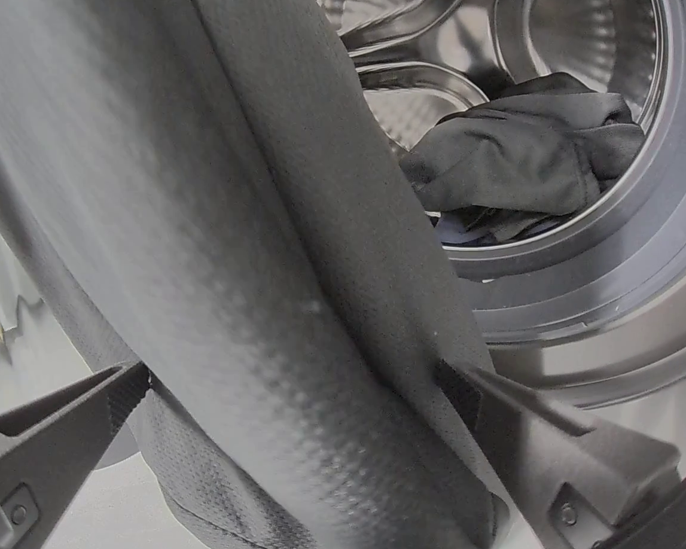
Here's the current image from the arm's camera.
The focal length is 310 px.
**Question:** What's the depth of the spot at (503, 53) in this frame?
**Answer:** 0.28 meters

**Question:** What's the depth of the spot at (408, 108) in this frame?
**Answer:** 0.39 meters

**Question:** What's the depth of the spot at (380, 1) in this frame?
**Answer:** 0.31 meters

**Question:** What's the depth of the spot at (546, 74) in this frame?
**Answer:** 0.27 meters

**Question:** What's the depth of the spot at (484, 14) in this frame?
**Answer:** 0.26 meters

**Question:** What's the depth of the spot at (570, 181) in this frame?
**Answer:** 0.20 meters

